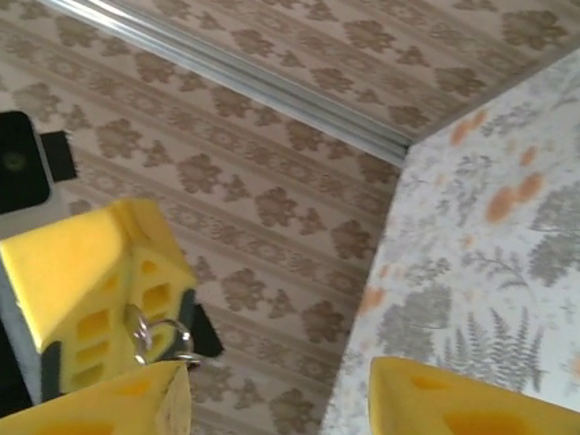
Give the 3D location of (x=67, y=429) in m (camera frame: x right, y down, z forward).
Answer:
(-0.031, 0.029, 0.072)

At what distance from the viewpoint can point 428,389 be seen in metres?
0.079

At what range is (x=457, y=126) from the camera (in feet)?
2.251

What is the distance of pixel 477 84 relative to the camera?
68.1cm

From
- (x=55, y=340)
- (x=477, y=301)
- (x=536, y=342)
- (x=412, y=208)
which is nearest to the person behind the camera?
(x=55, y=340)

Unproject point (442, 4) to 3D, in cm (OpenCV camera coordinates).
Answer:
(16.9, -23.7, 56.5)

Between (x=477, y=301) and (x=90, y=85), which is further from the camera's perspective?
(x=90, y=85)

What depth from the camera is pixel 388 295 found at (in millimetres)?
687

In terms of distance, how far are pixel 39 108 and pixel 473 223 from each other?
2.110 feet

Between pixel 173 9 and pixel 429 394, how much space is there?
791 millimetres

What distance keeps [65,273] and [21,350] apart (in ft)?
0.107

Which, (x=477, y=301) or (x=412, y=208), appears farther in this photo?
(x=412, y=208)

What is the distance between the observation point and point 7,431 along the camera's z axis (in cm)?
6.8

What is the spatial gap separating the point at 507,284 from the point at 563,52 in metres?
0.255

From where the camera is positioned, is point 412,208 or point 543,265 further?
point 412,208

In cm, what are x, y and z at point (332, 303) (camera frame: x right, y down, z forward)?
(6.7, 13.6, 84.3)

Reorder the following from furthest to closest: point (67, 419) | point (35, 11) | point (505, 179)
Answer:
point (35, 11)
point (505, 179)
point (67, 419)

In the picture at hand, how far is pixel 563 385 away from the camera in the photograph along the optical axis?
0.366 metres

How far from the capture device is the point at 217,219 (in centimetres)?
81.7

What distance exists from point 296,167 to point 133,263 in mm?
731

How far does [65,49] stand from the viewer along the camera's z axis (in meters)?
0.796

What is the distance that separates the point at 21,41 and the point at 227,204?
413mm

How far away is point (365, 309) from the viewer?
737 millimetres
